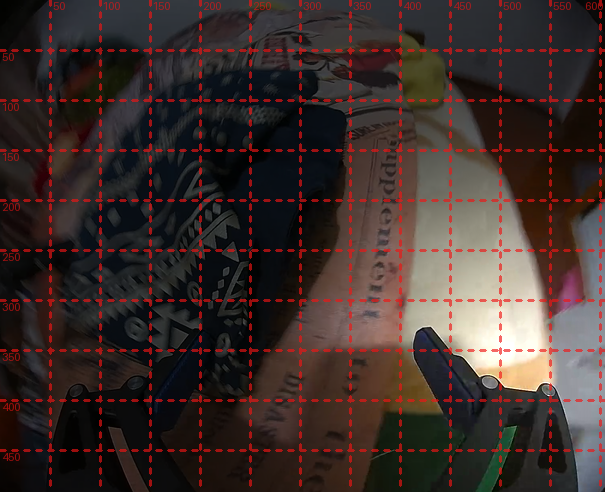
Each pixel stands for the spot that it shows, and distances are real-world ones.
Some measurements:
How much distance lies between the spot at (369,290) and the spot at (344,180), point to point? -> Approx. 3.2 in
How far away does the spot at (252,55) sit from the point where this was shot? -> Approx. 11.2 in
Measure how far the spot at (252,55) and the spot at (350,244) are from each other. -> Approx. 13.1 in
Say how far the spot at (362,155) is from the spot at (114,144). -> Approx. 19.3 in
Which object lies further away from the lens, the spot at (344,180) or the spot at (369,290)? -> The spot at (344,180)
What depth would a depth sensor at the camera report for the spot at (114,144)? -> Approx. 14.3 in
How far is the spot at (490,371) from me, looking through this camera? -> Approx. 4.2 in
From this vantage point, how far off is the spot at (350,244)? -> Approx. 6.1 in
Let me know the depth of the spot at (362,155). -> Approx. 7.0 in
